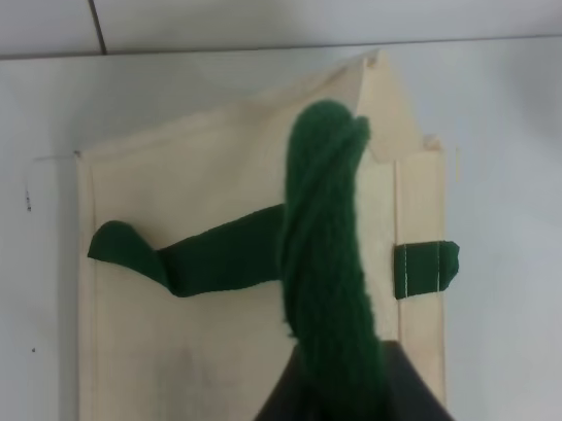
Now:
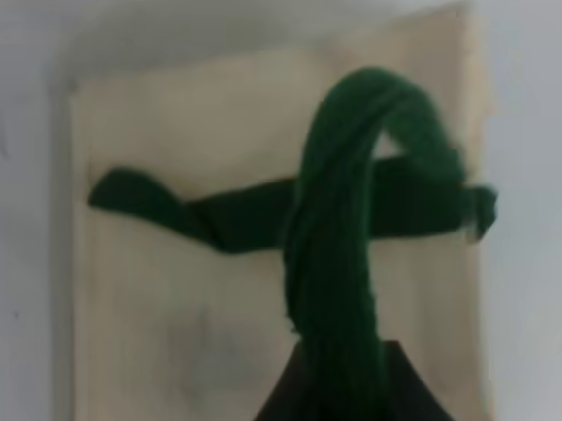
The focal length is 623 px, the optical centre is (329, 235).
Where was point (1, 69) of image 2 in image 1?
[20, 121]
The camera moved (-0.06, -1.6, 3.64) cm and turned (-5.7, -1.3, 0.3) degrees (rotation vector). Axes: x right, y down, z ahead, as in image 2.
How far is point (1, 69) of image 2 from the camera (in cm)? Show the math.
In image 1: (20, 121)
Lens distortion: small
With the camera's turn undone = (20, 121) rotated by (5.7, 1.3, -0.3) degrees = (30, 59)
Shift in x = 30 - 1 = 29 px
Pixels from centre = 30 - 329 = -299 px
Depth = (focal length * move right - pixels from centre * move ahead) / shift = (623 * (-0.06) - (-299) * 3.64) / 29 = (-37.38 - (-1088.36)) / 29 = 1050.98 / 29 = 36.2 cm
